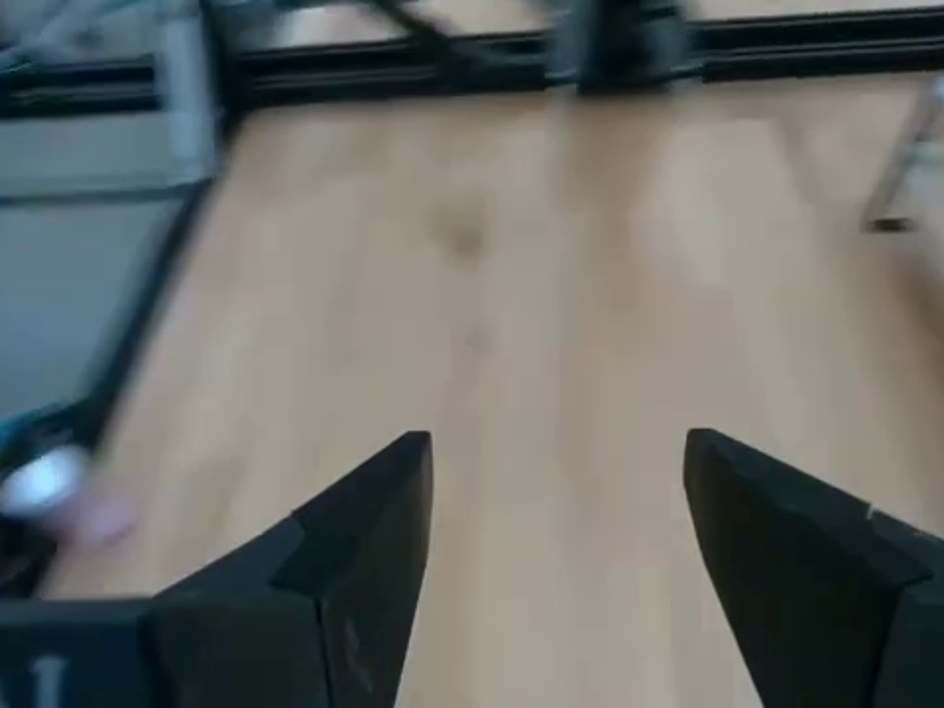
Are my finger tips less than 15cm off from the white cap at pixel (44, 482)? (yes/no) no
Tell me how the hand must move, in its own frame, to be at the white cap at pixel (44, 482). left by 24.2cm; down by 11.7cm; forward by 16.9cm
